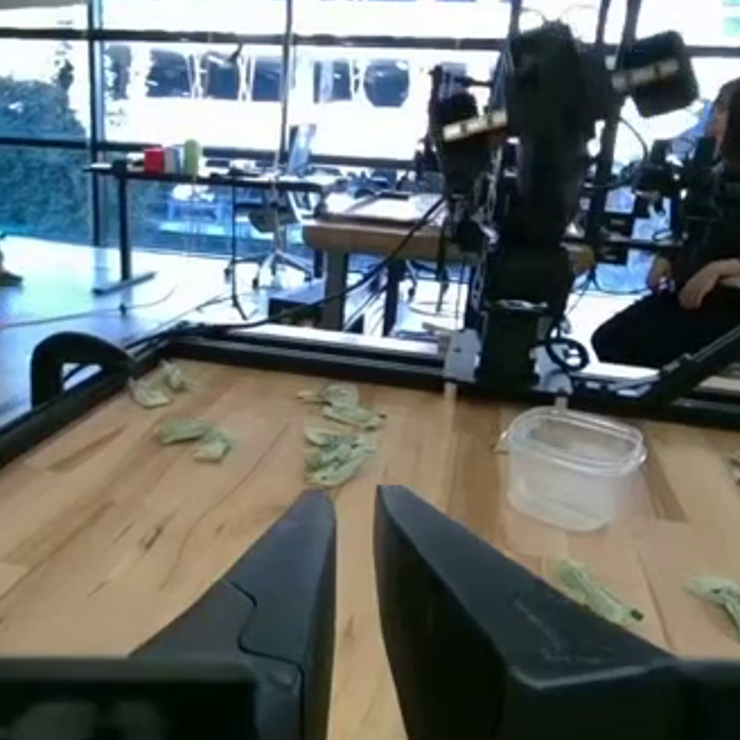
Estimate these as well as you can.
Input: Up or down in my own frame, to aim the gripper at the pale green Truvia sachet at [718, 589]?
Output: Down
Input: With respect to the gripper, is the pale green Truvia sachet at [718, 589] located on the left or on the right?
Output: right
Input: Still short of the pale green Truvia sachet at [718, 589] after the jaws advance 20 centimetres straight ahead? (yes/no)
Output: Yes
